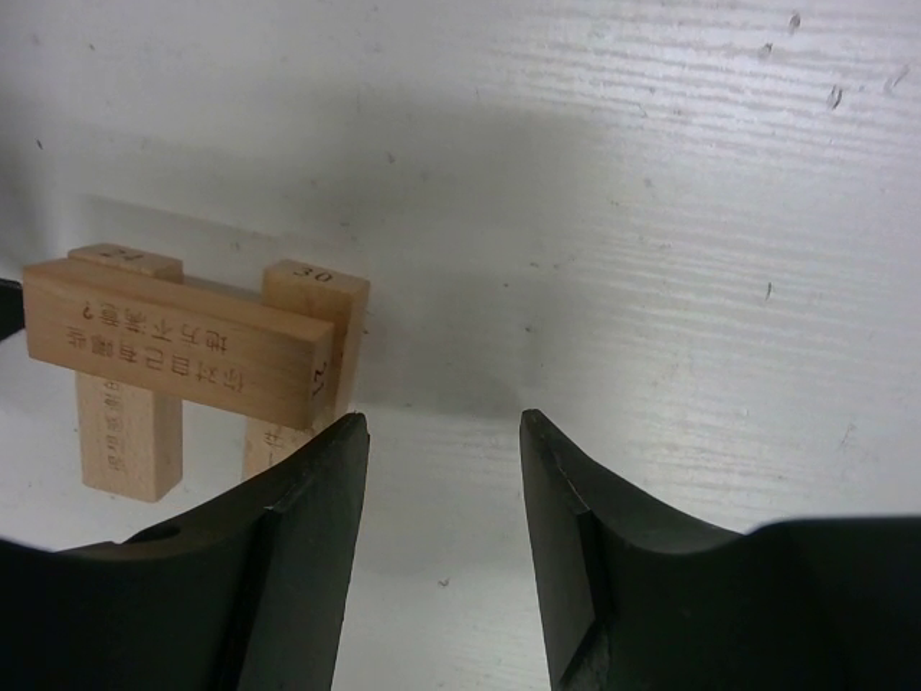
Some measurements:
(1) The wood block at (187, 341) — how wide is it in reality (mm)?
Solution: 27 millimeters.
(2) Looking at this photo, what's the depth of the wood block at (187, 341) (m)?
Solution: 0.134 meters.
